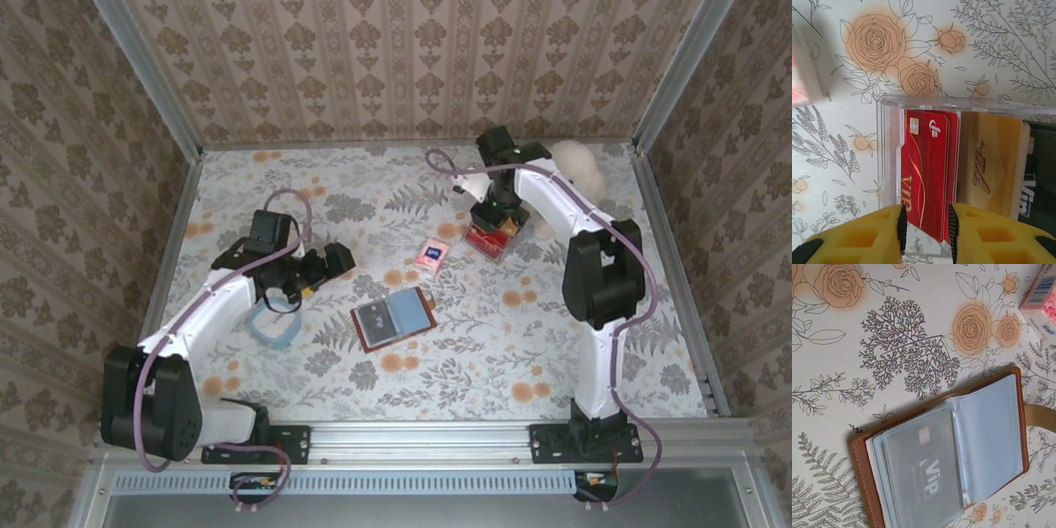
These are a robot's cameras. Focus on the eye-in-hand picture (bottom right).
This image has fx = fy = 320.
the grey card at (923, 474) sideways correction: 0.5 centimetres to the left
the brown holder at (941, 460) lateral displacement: 0.8 centimetres to the right
